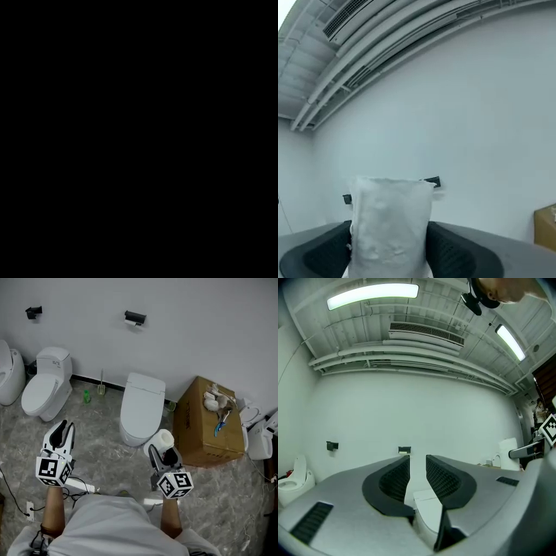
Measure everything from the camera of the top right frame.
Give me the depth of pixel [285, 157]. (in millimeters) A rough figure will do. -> Depth: 1572 mm.
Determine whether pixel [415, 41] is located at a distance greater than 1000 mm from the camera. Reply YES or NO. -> YES
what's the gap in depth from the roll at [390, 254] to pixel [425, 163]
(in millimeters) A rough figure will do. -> About 1192 mm.
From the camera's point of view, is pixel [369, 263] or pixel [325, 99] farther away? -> Pixel [325, 99] lies farther out.
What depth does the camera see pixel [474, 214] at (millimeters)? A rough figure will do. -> Somewhere near 1016 mm.
